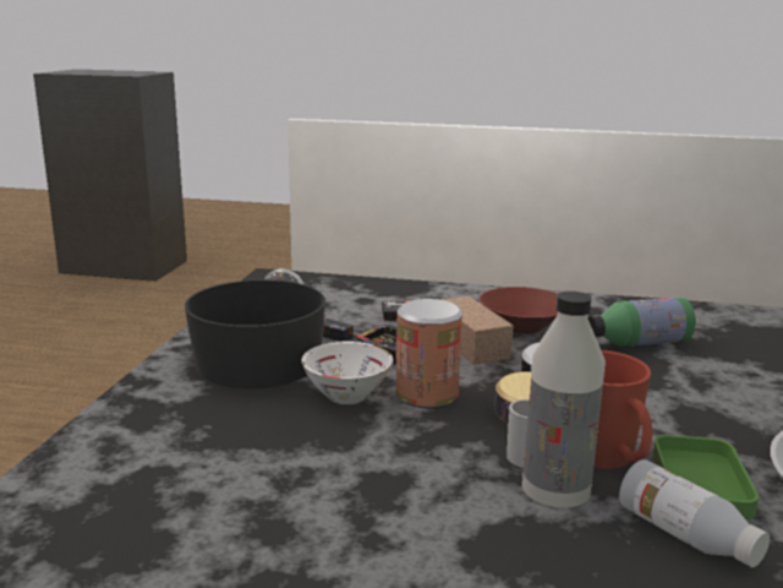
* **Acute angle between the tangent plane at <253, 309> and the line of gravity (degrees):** 7
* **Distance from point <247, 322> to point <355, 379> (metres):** 0.270
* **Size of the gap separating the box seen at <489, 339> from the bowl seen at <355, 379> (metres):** 0.131
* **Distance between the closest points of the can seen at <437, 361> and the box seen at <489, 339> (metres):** 0.073
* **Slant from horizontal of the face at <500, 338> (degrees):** 90
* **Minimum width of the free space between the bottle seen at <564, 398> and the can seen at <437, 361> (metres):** 0.157
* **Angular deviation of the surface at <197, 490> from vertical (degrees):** 90
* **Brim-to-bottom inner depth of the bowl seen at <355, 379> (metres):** 0.043
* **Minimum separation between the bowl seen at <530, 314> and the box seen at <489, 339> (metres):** 0.011
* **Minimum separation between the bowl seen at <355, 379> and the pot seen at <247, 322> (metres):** 0.016
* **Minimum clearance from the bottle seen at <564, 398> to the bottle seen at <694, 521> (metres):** 0.031
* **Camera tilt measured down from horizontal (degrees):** 19
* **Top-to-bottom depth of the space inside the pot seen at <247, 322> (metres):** 0.081
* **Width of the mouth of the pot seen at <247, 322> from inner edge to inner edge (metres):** 0.168
